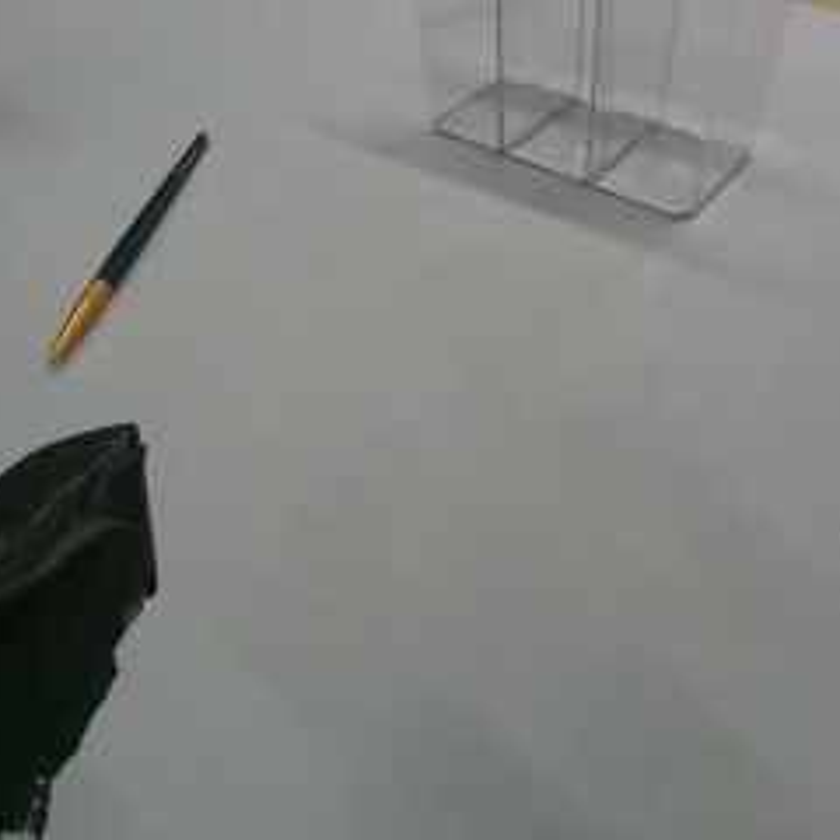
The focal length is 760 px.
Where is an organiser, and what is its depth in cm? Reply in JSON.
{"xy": [607, 92], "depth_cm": 26.4}
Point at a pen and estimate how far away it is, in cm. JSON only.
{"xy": [131, 243], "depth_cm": 29.1}
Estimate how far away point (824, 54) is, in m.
0.357
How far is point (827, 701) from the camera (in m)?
0.164
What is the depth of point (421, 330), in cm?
25.3
